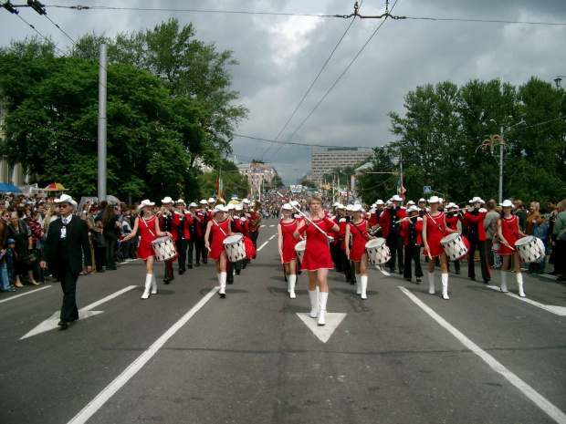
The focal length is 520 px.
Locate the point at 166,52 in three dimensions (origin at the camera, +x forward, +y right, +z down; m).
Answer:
(50.59, -11.24, -15.42)

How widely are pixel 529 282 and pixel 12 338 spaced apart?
38.9 feet

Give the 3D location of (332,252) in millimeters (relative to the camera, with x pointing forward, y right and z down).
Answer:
(16547, 1571, 1268)

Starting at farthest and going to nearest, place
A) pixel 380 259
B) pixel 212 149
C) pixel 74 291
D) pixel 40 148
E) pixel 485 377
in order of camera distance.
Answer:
pixel 212 149 > pixel 40 148 > pixel 380 259 > pixel 74 291 > pixel 485 377

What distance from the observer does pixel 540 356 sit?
21.0 feet

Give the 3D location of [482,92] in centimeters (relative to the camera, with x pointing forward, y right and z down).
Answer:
(6862, 2612, -1566)

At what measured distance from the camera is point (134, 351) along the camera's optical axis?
6574mm

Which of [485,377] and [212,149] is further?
[212,149]

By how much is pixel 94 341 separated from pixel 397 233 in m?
9.63

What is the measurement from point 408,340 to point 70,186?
101ft

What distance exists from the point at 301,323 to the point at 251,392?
10.4ft

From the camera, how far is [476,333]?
7578 millimetres

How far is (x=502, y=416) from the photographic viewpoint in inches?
178

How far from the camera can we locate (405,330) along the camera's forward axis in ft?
25.3

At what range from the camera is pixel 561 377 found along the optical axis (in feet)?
18.4

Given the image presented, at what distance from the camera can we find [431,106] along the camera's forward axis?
242 feet

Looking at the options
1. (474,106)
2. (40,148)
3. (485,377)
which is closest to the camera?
(485,377)

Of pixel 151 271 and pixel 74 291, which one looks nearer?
pixel 74 291

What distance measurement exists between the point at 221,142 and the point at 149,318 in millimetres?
46403

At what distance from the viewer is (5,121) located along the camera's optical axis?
3484 centimetres

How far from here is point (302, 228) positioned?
26.5 feet

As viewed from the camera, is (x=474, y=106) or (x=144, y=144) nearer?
(x=144, y=144)

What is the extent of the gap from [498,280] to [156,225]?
884 centimetres
